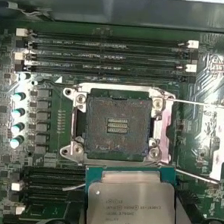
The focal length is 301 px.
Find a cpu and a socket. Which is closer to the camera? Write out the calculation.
Cpu: pixel (128, 212), depth ~ 14.3 cm
Socket: pixel (115, 124), depth ~ 27.7 cm
Comparison: 14.3 < 27.7
Closer: cpu
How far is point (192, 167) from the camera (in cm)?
28.5
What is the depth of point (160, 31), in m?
0.273
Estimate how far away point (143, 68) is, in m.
0.276
